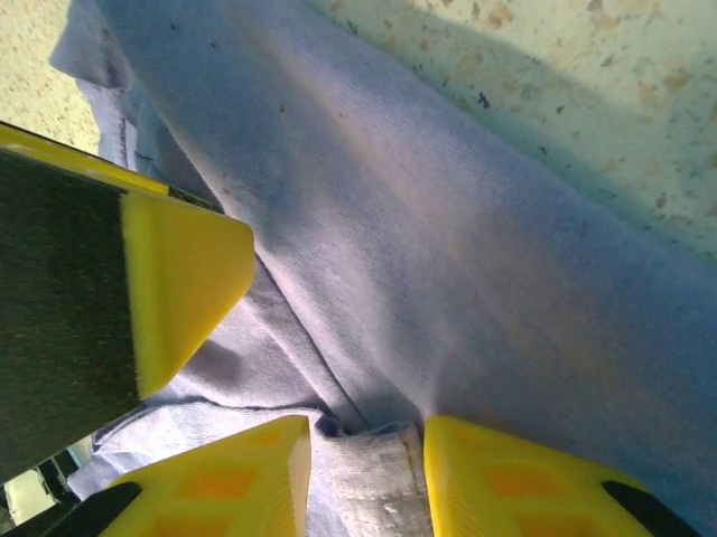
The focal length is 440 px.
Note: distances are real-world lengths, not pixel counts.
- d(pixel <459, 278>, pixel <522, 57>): 4.0cm
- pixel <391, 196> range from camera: 9.1cm
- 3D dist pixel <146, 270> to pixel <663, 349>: 8.3cm
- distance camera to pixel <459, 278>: 8.6cm
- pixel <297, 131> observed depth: 10.0cm
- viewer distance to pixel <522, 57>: 7.3cm
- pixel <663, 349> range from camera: 7.0cm
